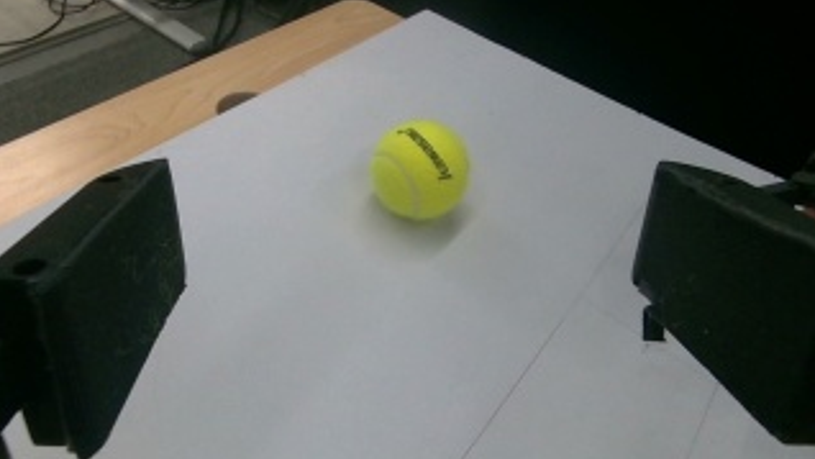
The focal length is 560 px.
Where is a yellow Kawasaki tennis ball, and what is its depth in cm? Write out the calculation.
Location: (421, 155)
Opposite edges: (419, 121), (419, 219)
Span in pixels = 219 - 121 = 98 px
Actual span: about 6.3 cm
Distance = focal length * actual span / span in pixels = 560 * 6.3 / 98 = 36.0 cm
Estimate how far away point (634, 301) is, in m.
0.366
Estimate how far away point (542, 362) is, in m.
0.325
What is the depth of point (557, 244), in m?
0.393
